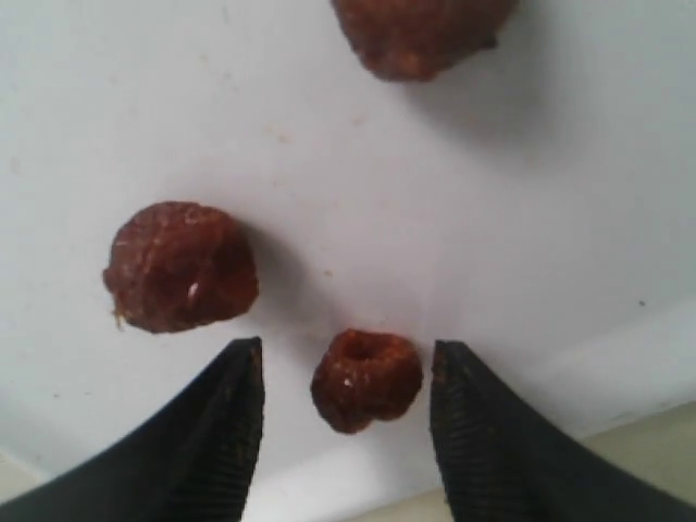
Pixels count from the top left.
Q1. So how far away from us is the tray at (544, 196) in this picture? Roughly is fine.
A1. ~0.10 m

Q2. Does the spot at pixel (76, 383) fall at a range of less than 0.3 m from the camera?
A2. yep

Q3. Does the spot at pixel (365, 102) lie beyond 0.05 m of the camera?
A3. yep

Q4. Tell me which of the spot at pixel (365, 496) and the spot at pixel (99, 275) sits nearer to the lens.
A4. the spot at pixel (99, 275)

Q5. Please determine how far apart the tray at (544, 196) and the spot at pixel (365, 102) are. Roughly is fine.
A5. ~0.04 m

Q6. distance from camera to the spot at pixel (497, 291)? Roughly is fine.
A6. ~0.12 m

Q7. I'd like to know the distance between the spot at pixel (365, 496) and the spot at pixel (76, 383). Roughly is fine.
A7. ~0.09 m

